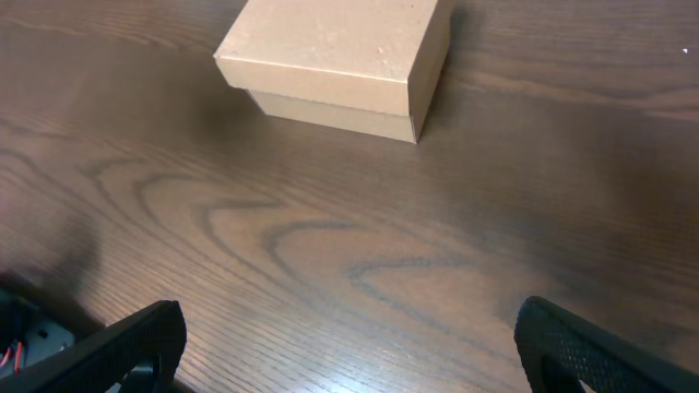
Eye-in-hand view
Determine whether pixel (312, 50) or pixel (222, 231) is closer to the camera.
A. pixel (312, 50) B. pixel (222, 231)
A
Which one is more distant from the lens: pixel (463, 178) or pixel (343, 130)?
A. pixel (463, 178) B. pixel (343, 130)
B
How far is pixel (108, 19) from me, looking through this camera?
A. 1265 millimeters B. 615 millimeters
B
